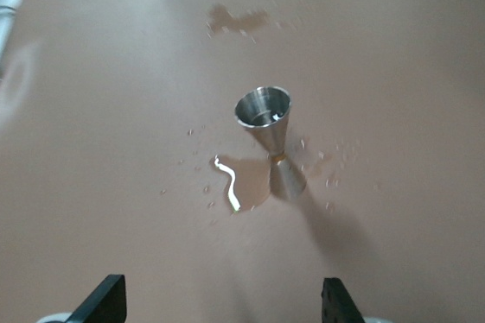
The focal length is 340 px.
<question>how much further forward from the gripper tips to the jigger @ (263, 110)
I need it in metres.</question>
<answer>0.145 meters</answer>
<question>how far to strafe and how far to raise or lower to aim at the jigger
I need it in metres.</question>
<answer>right 0.026 meters, up 0.101 meters</answer>
